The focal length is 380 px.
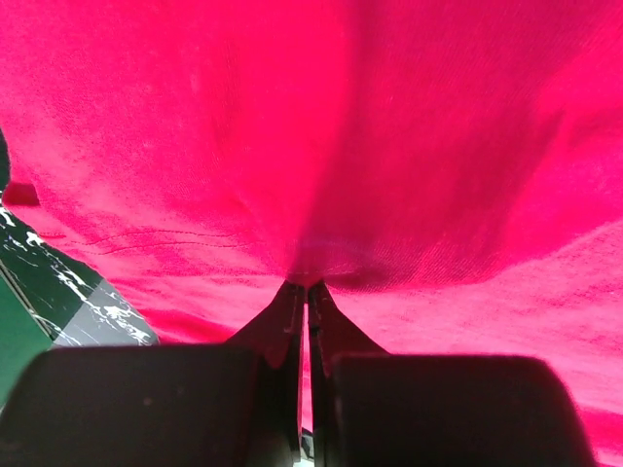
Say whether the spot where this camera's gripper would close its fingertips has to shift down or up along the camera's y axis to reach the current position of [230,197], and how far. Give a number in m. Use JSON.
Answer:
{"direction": "up", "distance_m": 0.033}

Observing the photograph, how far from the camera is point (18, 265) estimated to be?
261 millimetres

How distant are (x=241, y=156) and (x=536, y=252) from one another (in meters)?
0.088

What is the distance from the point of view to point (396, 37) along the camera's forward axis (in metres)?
0.076

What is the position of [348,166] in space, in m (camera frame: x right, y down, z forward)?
(0.010, -0.019, 0.104)

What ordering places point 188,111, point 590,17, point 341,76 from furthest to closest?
point 188,111 → point 341,76 → point 590,17

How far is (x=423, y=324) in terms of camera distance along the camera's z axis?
0.500 feet

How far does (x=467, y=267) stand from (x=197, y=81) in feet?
0.305

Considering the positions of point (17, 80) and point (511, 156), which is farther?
point (17, 80)

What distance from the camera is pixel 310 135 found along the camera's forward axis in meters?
0.100

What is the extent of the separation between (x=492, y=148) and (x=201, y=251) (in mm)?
112

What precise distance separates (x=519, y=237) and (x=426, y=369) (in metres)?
0.084

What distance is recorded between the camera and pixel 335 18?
0.077 m

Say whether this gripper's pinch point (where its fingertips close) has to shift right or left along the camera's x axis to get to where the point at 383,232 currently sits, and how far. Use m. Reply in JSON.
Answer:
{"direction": "right", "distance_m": 0.023}

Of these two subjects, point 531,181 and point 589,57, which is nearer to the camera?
point 589,57

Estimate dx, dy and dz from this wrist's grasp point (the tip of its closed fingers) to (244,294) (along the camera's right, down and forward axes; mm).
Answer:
(-30, 7, 27)

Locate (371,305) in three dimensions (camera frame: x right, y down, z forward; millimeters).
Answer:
(23, 27, 153)

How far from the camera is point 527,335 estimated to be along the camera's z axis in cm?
13.5

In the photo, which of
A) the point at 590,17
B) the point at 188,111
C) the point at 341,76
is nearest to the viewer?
the point at 590,17

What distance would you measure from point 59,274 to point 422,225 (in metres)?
0.244

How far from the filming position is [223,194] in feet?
0.419

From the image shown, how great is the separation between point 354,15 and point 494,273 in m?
0.083

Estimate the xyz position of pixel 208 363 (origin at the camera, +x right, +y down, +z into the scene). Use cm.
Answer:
(-1.1, 1.3, 4.0)

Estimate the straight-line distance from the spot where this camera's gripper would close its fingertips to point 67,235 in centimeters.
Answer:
10.8

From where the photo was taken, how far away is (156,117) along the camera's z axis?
112mm

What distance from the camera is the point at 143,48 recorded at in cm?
9.5

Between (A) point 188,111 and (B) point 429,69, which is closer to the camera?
(B) point 429,69
